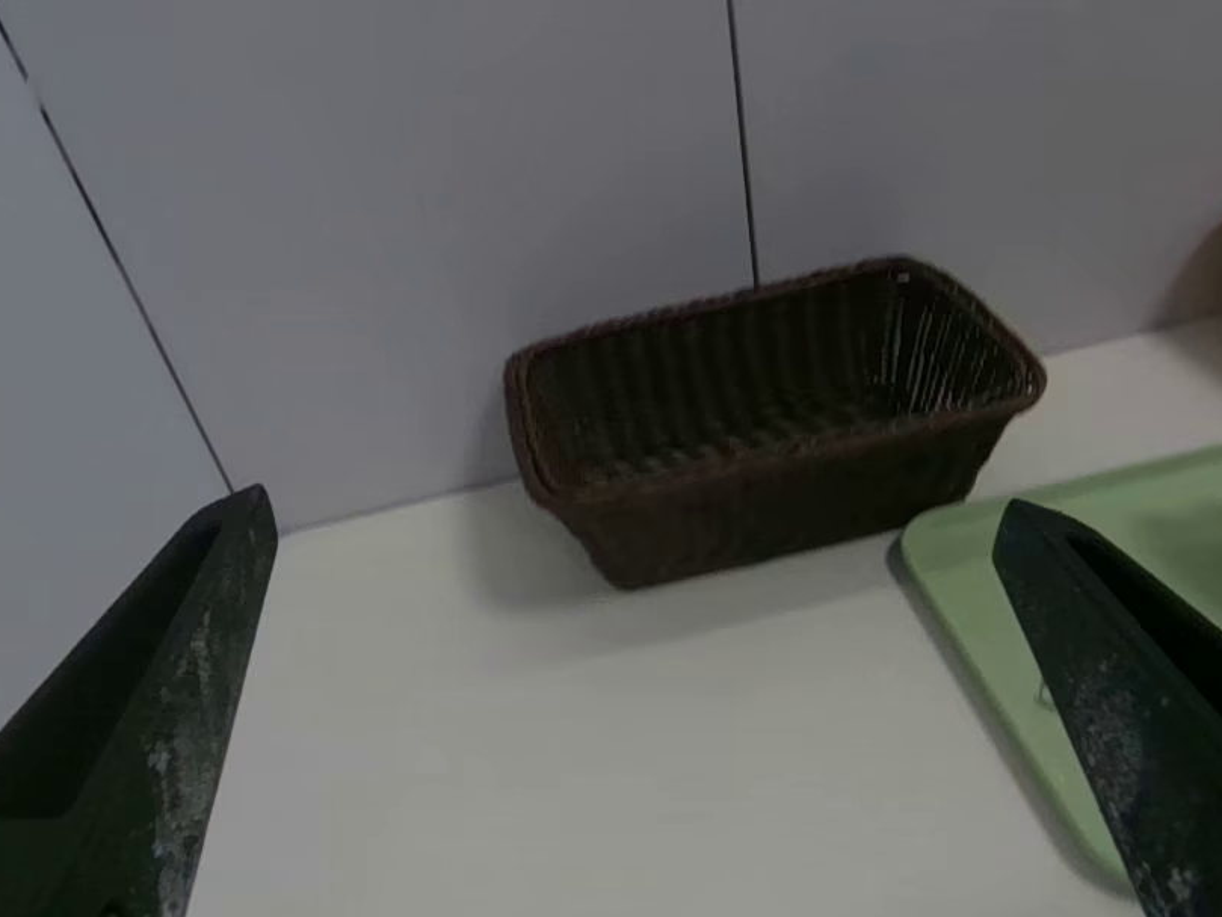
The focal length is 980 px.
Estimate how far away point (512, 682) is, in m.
0.571
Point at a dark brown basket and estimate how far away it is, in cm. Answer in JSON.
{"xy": [745, 425], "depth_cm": 70.3}
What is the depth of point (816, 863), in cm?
43.6
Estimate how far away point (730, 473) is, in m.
0.520
